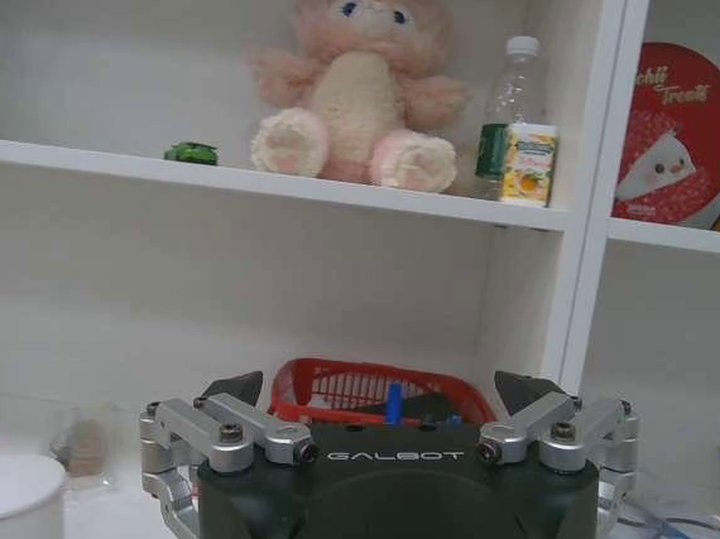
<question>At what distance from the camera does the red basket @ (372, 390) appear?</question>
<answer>696 millimetres</answer>
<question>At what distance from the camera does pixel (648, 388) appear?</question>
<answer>704 millimetres</answer>
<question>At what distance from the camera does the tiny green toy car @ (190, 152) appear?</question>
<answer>476 millimetres</answer>
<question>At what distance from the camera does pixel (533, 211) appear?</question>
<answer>438 millimetres</answer>
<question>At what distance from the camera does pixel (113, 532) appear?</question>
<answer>460 millimetres</answer>
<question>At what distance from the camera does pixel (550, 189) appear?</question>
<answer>484 millimetres</answer>
